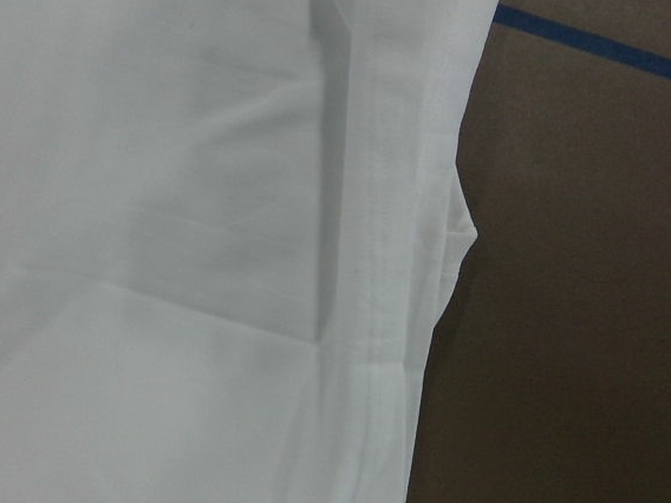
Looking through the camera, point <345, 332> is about 26.3 cm away.
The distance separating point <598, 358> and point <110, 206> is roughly 25.1 cm.
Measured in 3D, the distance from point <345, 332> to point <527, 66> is 16.4 cm.
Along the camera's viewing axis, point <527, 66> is 28.1 cm out.
